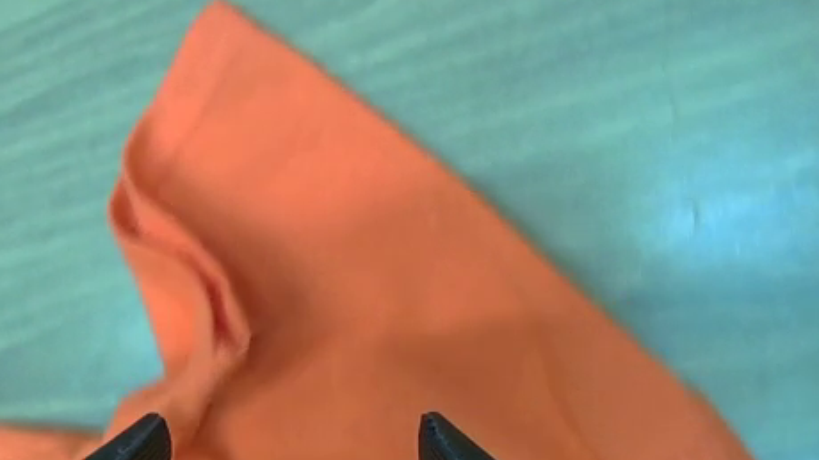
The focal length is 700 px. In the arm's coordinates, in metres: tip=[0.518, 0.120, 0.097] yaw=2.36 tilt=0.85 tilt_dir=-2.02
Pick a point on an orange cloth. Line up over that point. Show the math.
Orange cloth: pixel (335, 293)
Going straight down, the gripper lands at: (385, 379)
Offset right in the image ≈ -0.015 m
Offset up in the image ≈ 0.027 m
Image right, in the arm's axes = (cos(yaw), sin(yaw)) = (cos(2.36), sin(2.36)) = (-0.710, 0.704)
Image up, in the arm's axes = (-sin(yaw), cos(yaw)) = (-0.704, -0.710)
Move = offset right × image right + offset up × image up = -0.015 × (-0.710, 0.704) + 0.027 × (-0.704, -0.710) = (-0.008, -0.030) m
New position = tip + move = (0.518, 0.120) + (-0.008, -0.030) = (0.510, 0.090) m
Length of the move = √((-0.008)² + (-0.030)²) = 0.031 m
Lined up already (within 0.02 m)? 0.031 ≥ 0.02, so no
